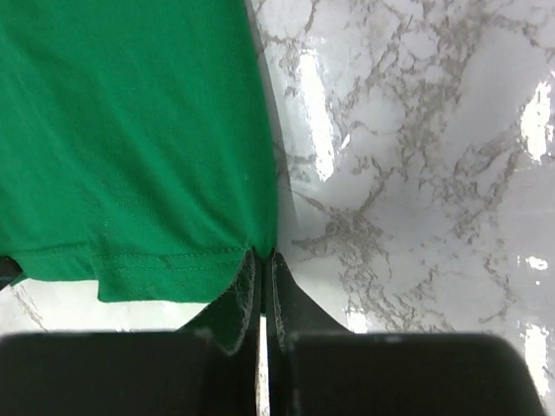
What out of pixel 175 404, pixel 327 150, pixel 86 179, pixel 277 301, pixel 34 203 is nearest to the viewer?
pixel 175 404

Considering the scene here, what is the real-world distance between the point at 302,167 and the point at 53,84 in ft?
0.369

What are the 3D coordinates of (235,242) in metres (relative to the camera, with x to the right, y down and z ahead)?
(-0.017, 0.014, 0.153)

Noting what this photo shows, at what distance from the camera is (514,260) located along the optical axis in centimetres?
11.5

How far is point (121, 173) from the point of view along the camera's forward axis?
0.537ft

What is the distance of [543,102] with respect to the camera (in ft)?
0.316

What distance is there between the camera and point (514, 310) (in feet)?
0.398

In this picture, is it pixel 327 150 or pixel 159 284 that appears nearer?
pixel 327 150

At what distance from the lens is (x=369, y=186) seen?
12.5 centimetres

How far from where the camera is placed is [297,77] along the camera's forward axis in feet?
0.394

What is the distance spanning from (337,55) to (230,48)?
0.035 meters

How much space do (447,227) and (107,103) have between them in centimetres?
13.4

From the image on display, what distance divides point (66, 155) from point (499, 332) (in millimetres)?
185

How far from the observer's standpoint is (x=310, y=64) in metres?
0.117

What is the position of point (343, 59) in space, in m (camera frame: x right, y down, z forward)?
(0.019, -0.043, 0.112)

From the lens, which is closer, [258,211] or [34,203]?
[258,211]

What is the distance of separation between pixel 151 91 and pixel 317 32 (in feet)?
0.219

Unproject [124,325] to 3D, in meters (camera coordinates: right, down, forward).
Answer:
(-0.089, 0.069, 0.222)

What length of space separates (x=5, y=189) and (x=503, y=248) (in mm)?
239

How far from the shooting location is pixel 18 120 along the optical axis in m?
0.182

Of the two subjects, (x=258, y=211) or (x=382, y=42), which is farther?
(x=258, y=211)

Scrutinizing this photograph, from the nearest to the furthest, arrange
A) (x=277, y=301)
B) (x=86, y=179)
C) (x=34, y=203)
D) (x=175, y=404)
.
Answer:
(x=175, y=404), (x=277, y=301), (x=86, y=179), (x=34, y=203)

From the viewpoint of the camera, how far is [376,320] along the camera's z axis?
0.477 ft
